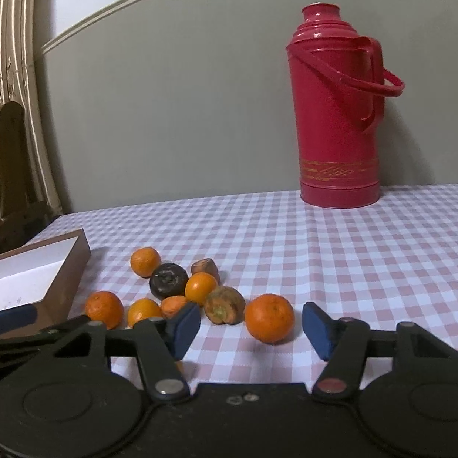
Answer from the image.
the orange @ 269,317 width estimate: 39 millimeters
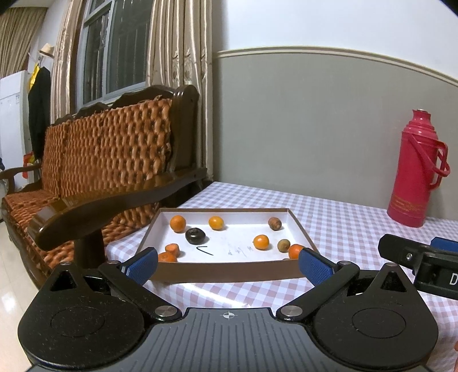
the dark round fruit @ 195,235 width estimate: 44 millimeters
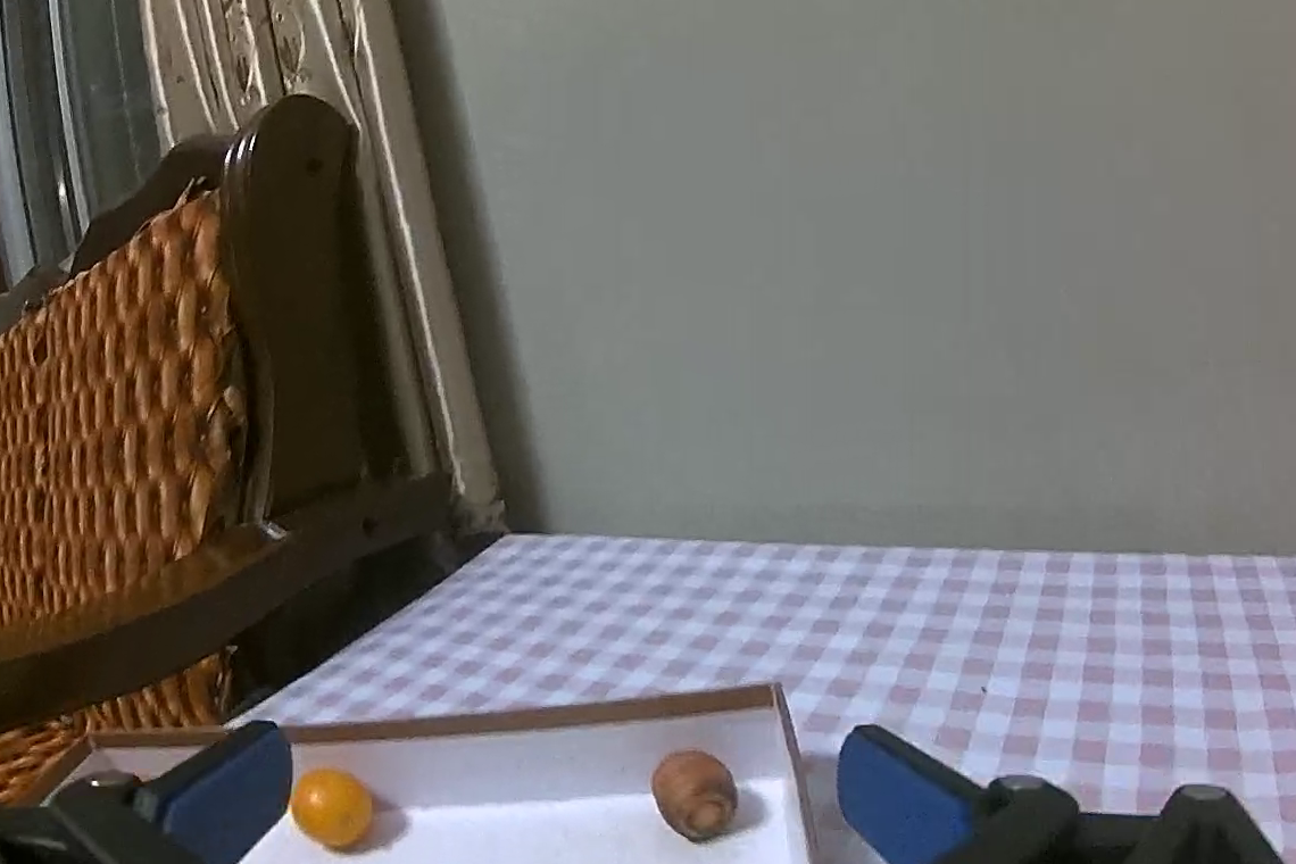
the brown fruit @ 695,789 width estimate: 29 millimeters
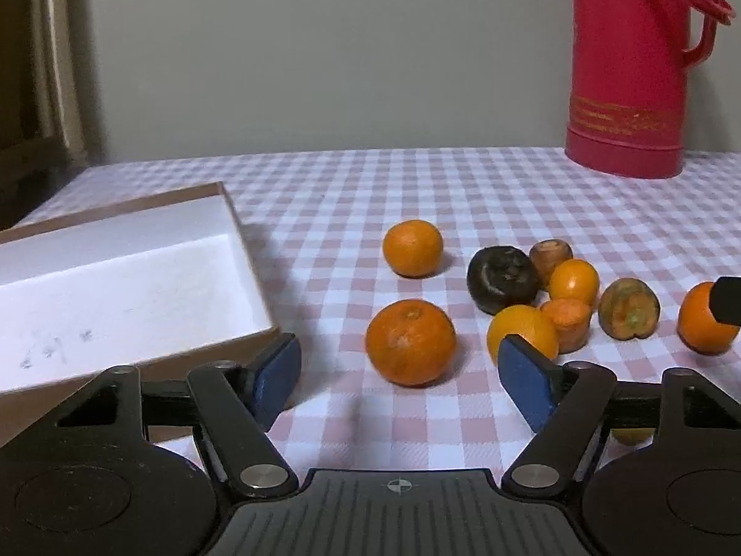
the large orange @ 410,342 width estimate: 41 millimeters
